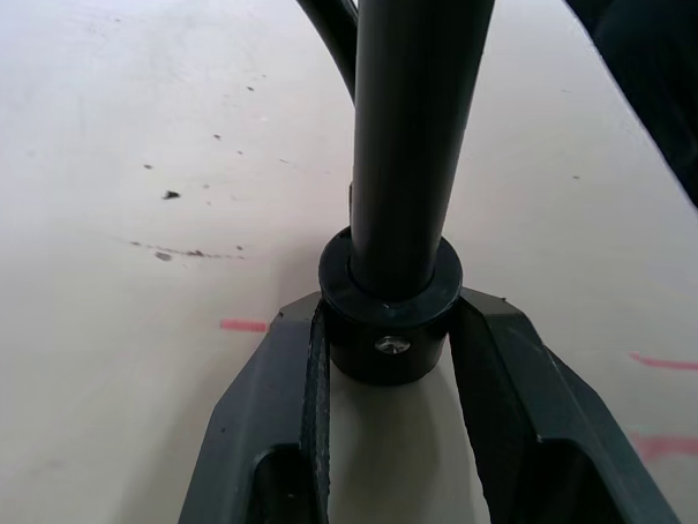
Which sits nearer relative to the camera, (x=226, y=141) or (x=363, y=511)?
(x=363, y=511)

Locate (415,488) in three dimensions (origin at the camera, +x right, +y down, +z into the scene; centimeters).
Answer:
(1.3, 4.4, 8.8)

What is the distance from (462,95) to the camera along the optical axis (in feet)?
0.19

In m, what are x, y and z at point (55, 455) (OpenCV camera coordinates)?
(-0.056, 0.037, 0.086)

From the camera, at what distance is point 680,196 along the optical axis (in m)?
0.15

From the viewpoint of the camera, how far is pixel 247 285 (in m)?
0.11

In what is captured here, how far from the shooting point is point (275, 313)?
0.360ft

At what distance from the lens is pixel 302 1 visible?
72 mm

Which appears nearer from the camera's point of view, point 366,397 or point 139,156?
point 366,397

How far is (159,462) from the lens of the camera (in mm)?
87

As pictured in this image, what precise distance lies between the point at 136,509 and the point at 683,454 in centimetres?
10.9

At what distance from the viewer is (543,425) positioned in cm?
6.1

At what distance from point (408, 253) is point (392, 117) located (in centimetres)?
2.3

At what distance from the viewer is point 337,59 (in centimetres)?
7.7

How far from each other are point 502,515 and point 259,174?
4.23 inches

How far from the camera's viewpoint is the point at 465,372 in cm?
8.4

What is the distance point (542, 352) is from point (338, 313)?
0.112 ft

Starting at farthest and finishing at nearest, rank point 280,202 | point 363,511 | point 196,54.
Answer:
point 196,54, point 280,202, point 363,511

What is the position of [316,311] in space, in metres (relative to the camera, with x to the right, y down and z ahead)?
(-0.006, 0.009, 0.084)

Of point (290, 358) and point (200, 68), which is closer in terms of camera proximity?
point (290, 358)

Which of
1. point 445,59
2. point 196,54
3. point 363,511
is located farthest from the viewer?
point 196,54

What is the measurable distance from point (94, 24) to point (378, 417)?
0.20 metres

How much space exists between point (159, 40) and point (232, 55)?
3.2cm
